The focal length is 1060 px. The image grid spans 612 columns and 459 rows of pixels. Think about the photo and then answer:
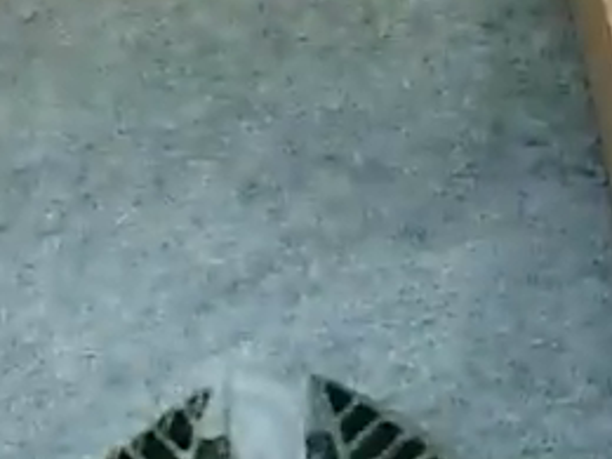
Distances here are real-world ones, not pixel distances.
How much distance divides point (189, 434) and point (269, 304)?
0.469 ft

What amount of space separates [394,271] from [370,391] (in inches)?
1.38

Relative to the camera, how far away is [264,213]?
0.287 meters

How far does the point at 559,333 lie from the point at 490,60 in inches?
3.71

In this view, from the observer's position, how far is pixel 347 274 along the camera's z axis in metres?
0.272

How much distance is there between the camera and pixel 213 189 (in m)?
0.294

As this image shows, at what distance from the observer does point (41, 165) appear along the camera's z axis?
0.306 meters

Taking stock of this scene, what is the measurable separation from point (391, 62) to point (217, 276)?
89 millimetres

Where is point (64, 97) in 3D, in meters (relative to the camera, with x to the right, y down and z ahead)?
(-0.073, -0.040, 0.322)

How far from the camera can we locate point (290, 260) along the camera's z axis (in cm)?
27.7

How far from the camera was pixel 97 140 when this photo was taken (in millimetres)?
309

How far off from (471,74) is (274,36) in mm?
62

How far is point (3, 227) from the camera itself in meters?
0.293

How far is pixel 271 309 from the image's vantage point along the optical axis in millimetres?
268

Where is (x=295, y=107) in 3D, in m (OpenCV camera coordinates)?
(-0.003, -0.036, 0.310)

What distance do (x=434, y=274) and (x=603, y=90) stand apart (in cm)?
6.4

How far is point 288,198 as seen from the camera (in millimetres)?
289

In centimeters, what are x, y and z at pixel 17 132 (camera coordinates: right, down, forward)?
(-8.5, -2.9, 31.4)
